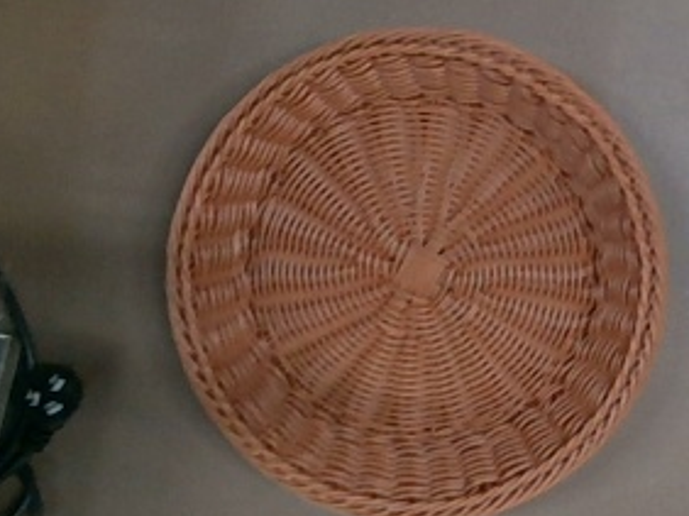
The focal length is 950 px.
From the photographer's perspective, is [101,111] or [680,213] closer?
[680,213]

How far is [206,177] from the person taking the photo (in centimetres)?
57.2

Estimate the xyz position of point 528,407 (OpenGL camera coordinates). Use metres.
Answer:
(0.116, -0.093, -0.587)

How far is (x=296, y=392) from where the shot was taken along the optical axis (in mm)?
611

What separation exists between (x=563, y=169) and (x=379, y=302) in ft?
0.46

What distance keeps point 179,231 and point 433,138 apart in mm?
160

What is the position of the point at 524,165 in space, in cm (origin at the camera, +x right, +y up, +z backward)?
(11.1, 5.7, -57.5)

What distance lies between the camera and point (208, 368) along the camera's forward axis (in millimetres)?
591

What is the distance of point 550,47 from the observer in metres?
0.58

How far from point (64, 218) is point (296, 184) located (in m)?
0.16

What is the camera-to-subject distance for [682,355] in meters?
0.59

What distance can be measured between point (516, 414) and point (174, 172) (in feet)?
0.87

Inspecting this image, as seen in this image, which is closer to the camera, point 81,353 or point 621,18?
point 621,18

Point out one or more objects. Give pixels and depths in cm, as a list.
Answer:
- basket (414, 277): 59.3 cm

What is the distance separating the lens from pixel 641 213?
53.9cm

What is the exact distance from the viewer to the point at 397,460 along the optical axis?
0.60m

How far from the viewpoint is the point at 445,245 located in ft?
1.93
